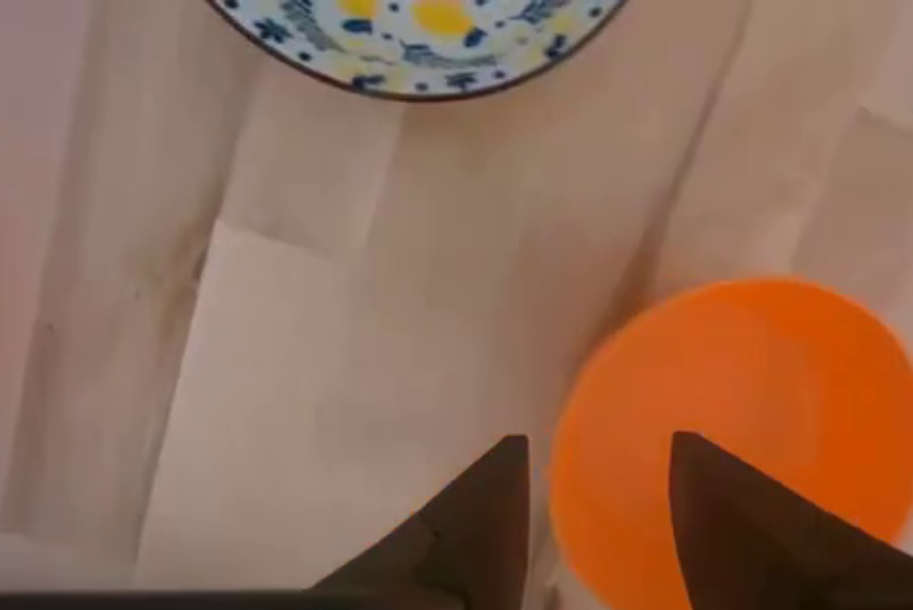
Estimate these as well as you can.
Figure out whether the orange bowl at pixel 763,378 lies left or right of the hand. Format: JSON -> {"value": "right"}
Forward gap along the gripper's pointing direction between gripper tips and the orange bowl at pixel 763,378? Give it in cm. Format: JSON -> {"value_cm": 11.1}
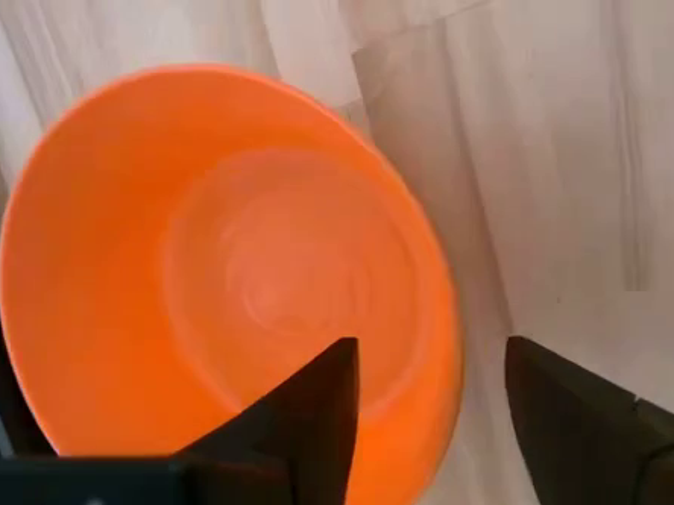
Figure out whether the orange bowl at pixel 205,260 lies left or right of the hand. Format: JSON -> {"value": "left"}
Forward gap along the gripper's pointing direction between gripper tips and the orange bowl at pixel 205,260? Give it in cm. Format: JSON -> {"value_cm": 4.7}
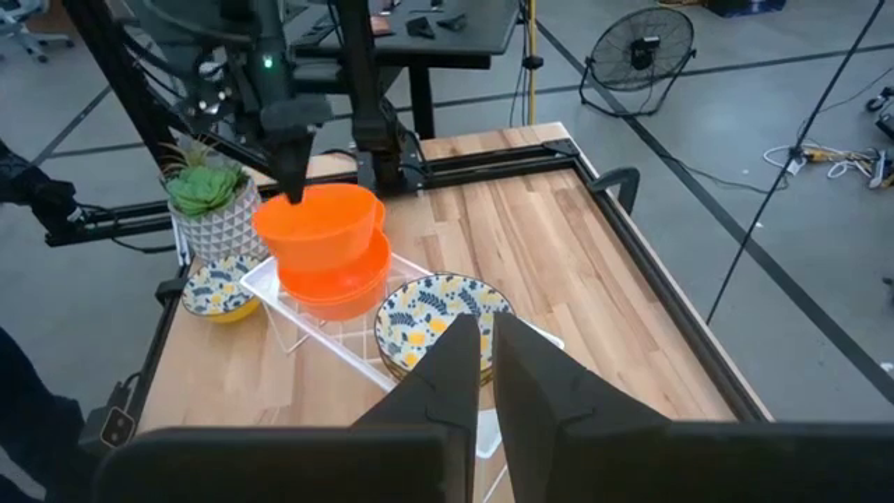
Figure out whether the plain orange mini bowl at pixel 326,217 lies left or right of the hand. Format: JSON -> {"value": "left"}
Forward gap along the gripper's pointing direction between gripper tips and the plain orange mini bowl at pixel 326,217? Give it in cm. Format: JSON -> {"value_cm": 36.1}
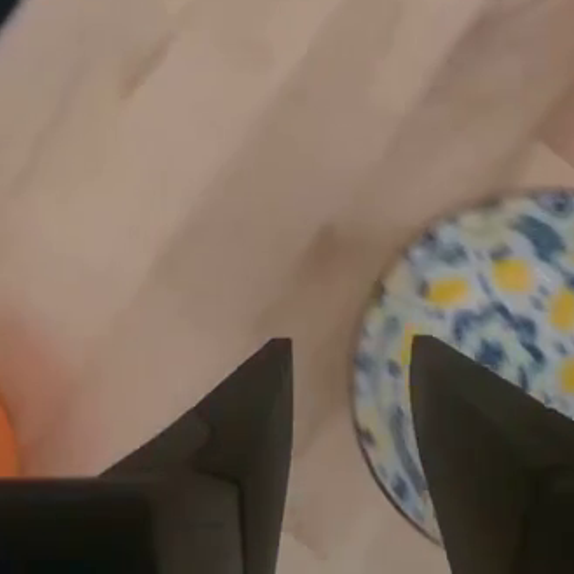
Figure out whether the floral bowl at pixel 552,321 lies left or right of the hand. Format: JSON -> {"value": "right"}
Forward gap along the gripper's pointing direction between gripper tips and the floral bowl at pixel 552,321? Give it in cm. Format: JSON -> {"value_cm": 10.1}
